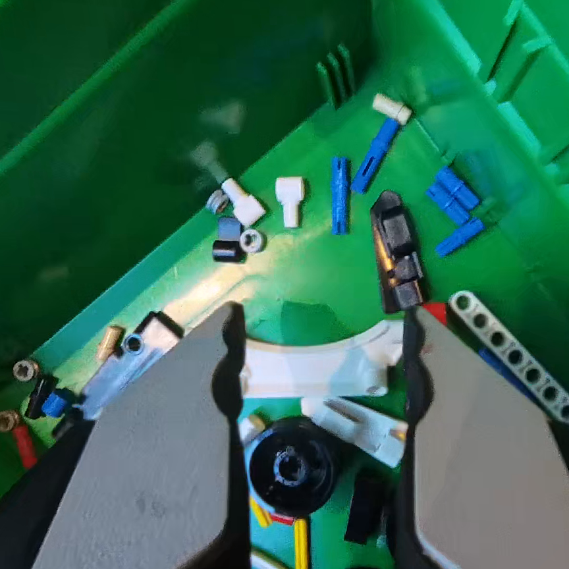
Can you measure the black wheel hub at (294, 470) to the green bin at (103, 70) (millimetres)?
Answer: around 122 millimetres
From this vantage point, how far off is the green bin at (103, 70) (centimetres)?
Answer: around 11.4 centimetres
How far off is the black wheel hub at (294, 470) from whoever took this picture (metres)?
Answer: around 0.168 metres
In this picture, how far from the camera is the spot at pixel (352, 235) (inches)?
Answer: around 7.0 inches
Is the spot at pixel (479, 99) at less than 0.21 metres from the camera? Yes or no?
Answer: yes
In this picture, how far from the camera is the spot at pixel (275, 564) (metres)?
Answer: around 0.174 metres
